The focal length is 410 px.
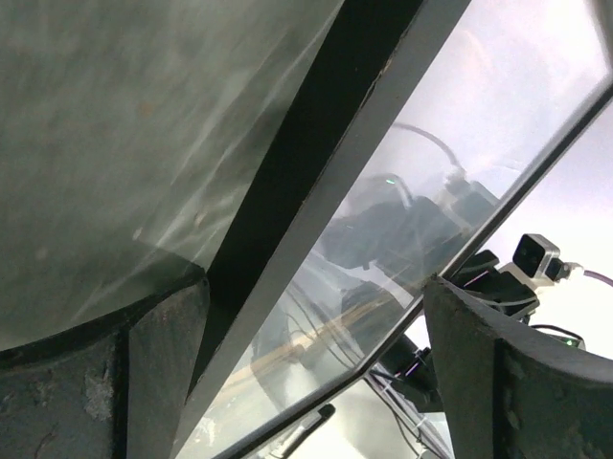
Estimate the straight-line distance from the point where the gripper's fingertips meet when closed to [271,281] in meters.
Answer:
0.015

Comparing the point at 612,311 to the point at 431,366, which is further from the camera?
the point at 612,311

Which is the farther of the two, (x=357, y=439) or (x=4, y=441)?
(x=357, y=439)

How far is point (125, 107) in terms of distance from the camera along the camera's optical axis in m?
0.084

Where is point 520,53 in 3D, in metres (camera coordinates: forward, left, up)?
(0.197, -0.106, 0.087)

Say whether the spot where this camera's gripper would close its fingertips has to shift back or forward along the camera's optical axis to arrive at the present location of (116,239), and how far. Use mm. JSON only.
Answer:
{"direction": "back", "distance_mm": 40}

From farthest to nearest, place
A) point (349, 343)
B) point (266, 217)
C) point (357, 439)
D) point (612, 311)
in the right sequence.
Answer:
1. point (357, 439)
2. point (612, 311)
3. point (349, 343)
4. point (266, 217)

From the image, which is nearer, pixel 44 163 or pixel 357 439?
pixel 44 163

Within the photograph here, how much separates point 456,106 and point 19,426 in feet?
0.626

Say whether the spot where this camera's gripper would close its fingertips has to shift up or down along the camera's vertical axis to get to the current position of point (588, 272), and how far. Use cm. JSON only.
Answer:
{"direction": "down", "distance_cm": 5.9}

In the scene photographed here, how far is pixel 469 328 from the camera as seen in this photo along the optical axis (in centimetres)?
9.6

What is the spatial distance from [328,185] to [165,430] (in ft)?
0.274

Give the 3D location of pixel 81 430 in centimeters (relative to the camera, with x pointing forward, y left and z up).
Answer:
(7.6, 4.0, -3.6)

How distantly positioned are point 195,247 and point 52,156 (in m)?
0.061

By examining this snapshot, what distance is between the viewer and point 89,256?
0.107 meters

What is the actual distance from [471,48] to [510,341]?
126mm

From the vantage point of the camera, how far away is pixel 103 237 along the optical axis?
4.15 inches

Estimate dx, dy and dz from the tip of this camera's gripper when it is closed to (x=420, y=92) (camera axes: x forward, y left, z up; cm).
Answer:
(0.8, -4.1, 7.1)

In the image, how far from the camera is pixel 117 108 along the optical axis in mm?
83

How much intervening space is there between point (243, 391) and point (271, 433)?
14.2 cm

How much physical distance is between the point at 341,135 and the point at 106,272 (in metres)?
0.075

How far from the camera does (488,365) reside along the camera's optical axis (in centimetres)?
8.5

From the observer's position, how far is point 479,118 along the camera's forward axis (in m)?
0.217

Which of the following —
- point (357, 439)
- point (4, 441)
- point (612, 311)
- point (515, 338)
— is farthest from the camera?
point (357, 439)

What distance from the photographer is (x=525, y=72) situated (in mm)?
217

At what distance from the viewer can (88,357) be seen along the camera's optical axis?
7.8cm

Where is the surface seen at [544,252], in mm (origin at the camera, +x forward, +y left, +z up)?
(445, -266, -26)
